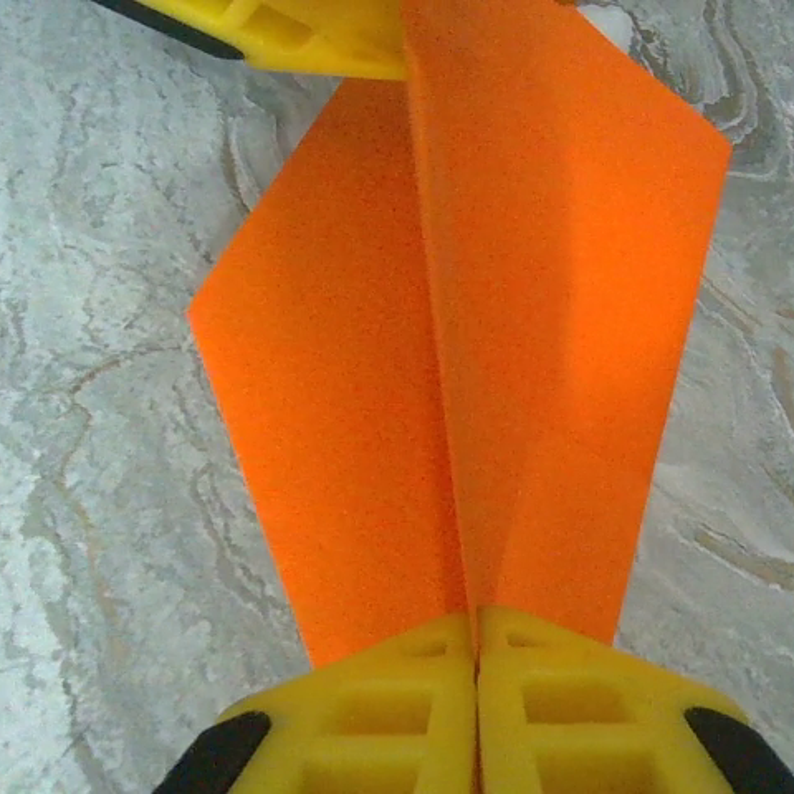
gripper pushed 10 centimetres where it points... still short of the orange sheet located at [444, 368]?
No

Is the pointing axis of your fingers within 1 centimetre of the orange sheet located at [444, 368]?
No

